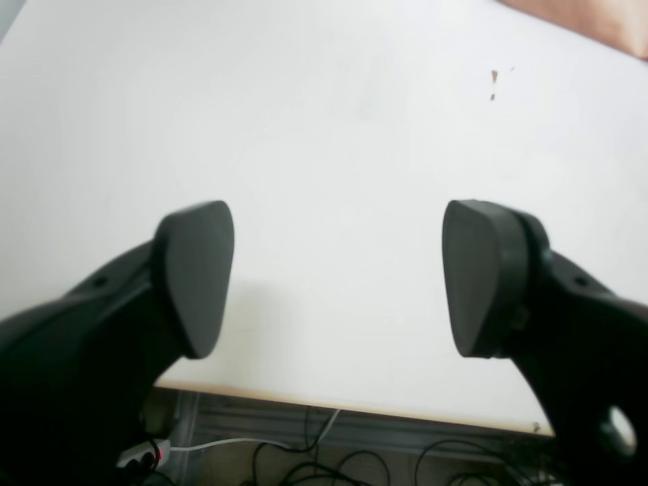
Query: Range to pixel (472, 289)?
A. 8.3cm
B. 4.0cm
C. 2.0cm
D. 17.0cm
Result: A. 8.3cm
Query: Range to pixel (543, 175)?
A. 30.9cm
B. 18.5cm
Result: B. 18.5cm
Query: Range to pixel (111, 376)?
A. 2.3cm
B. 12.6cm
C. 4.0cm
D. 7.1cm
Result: D. 7.1cm
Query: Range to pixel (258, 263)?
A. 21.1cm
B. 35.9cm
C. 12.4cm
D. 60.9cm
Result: A. 21.1cm
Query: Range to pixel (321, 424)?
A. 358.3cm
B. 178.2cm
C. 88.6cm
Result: C. 88.6cm
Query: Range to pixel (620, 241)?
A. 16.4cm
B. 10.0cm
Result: A. 16.4cm
